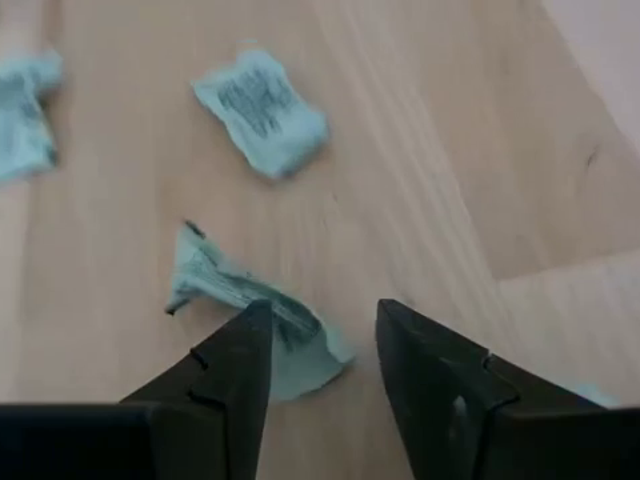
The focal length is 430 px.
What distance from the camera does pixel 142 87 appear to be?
165 mm

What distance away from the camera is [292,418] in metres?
0.108

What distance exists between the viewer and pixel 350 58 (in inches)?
6.18

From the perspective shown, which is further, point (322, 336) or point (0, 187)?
point (0, 187)

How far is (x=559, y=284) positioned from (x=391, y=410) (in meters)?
0.053

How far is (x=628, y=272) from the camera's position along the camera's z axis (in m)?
0.114

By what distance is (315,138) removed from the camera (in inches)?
5.46

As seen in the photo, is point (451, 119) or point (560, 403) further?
point (451, 119)

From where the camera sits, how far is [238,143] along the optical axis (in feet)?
0.465

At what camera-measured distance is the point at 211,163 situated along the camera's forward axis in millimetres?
145

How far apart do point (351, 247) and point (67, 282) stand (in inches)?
3.60

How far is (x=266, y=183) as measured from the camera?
139mm

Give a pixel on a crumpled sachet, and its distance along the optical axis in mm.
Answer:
(227, 288), 116 mm

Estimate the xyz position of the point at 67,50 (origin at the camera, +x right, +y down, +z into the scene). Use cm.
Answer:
(-11.2, -8.5, 18.2)

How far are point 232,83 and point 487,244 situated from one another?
4.06 inches

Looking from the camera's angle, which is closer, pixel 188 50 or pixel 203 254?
pixel 203 254

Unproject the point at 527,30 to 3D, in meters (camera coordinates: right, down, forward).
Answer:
(0.069, -0.071, 0.152)

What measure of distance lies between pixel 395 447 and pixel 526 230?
67 mm
